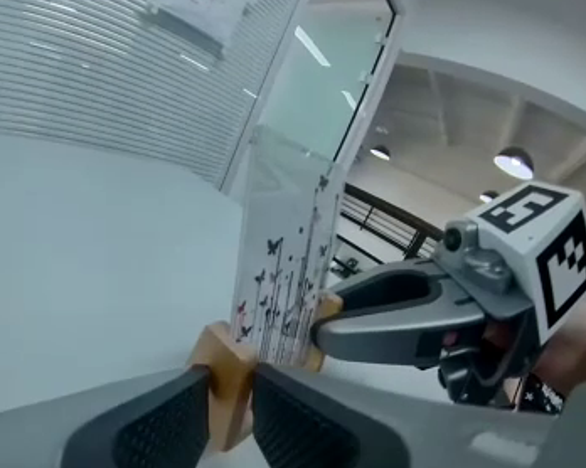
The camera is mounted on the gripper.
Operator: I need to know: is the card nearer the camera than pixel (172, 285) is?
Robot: Yes.
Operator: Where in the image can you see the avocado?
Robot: I can't answer that: there isn't an avocado in the photo.
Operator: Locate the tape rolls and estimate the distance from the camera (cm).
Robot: I don't see any tape rolls in this image.
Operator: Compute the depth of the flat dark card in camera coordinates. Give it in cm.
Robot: I'd need a view that shows the flat dark card, and this one doesn't.
